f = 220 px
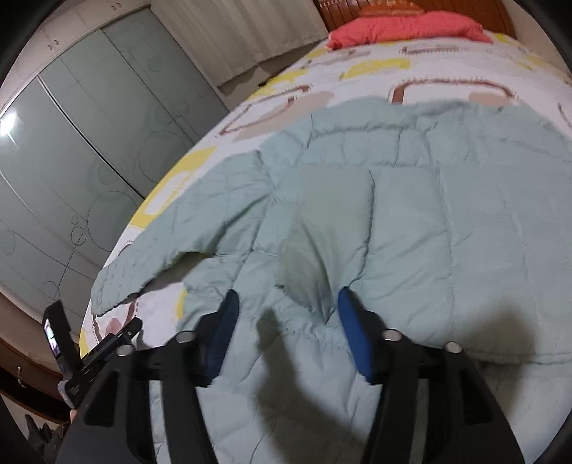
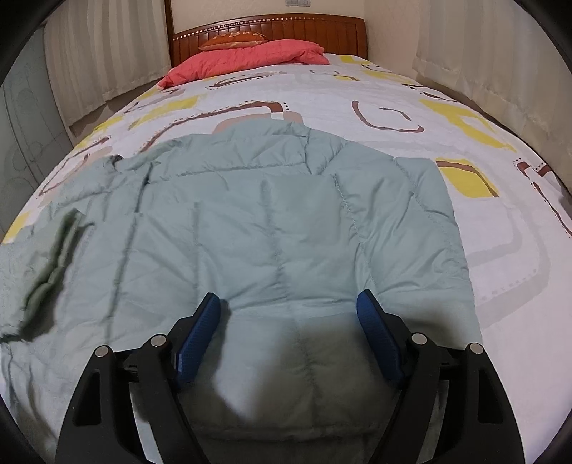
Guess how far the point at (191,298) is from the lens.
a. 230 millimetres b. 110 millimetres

b

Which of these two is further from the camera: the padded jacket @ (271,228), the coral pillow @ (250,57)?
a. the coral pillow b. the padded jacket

a

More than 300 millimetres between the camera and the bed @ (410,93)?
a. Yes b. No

a

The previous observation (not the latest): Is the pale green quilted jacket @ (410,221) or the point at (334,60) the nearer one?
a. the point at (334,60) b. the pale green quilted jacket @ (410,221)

b

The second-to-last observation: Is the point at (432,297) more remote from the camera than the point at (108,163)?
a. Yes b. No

b

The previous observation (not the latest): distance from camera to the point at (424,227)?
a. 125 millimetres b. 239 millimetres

a

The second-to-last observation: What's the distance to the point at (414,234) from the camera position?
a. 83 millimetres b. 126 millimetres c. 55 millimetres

b

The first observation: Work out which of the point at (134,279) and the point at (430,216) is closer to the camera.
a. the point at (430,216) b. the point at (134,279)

a

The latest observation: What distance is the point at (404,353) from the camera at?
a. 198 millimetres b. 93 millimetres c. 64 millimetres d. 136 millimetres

c

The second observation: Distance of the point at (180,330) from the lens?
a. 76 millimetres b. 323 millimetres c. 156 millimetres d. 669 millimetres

a

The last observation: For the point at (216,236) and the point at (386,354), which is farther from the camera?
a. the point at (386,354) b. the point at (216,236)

b

